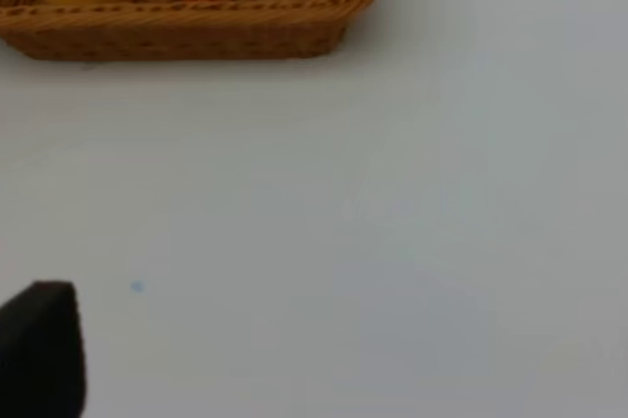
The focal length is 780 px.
Quick one: lateral offset from the jaws to the tan basket seen at (x=167, y=38) (millimetres)? Answer: 105 left
What distance is the tan basket seen at (x=167, y=38) from the camera at (millimetres)? Answer: 534
